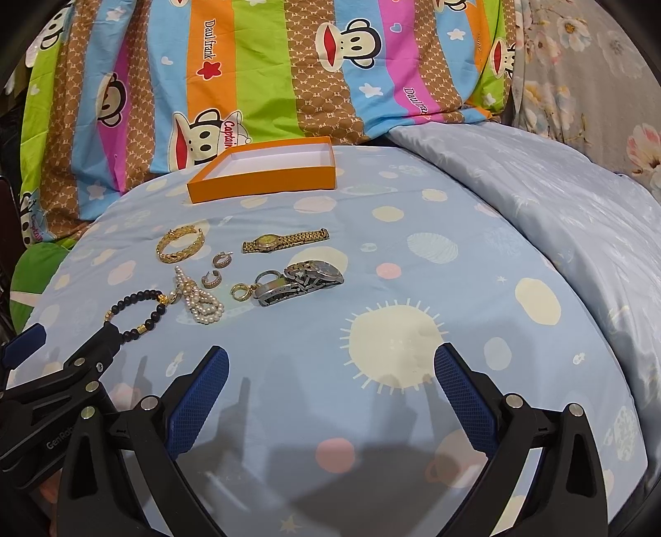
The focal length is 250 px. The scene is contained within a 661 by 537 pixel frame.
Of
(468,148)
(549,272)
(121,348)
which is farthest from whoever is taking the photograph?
(468,148)

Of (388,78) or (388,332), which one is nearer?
(388,332)

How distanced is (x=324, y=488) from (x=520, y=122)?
131.6cm

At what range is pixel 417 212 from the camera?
0.268 meters

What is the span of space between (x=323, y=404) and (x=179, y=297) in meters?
0.146

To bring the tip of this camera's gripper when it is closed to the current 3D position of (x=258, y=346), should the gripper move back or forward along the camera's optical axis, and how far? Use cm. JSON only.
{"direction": "forward", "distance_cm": 2.3}

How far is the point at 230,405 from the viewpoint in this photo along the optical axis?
0.404 ft

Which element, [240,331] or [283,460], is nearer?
[283,460]

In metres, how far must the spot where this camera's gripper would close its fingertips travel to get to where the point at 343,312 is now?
0.043

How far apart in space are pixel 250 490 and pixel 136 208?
0.452 m

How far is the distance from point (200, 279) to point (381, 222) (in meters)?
0.182

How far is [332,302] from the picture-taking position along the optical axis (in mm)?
177

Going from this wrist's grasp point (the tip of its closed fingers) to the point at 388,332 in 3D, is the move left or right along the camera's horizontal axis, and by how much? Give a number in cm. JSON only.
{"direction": "right", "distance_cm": 3.4}

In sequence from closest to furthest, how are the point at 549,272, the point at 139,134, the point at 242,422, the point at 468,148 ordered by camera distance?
the point at 242,422 → the point at 549,272 → the point at 468,148 → the point at 139,134

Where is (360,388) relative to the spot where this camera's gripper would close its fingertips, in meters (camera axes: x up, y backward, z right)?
(-0.024, -0.001, 0.014)

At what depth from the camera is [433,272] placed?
19.5 cm

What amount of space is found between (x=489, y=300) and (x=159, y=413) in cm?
21.0

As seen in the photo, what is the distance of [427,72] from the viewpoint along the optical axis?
56.5 centimetres

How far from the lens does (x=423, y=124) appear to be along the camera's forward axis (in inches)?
21.42

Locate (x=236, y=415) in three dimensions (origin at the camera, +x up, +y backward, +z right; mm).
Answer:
(-76, -119, -52)

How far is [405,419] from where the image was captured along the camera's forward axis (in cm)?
11.6

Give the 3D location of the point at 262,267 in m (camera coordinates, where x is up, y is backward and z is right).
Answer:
(0.008, -0.207, -0.058)

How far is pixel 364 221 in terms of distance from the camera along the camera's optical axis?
255mm

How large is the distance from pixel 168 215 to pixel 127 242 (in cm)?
7.3

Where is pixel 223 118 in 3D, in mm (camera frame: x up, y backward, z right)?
(395, -502, -270)

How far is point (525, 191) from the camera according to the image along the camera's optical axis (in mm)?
254

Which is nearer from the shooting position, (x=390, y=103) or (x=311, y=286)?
(x=311, y=286)
